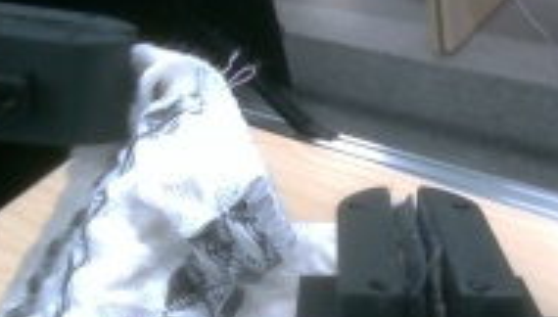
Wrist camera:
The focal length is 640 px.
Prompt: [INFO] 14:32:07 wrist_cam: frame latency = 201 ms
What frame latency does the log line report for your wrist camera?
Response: The log line reports a frame latency of 201 ms.

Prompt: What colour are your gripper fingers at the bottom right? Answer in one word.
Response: Black

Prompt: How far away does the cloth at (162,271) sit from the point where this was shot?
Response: 0.11 m

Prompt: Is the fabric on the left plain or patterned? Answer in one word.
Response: Patterned

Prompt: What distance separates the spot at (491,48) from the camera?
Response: 1.75 m

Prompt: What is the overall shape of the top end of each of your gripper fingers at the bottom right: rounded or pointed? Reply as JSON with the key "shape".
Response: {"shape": "rounded"}

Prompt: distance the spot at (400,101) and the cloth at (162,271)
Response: 1.64 m

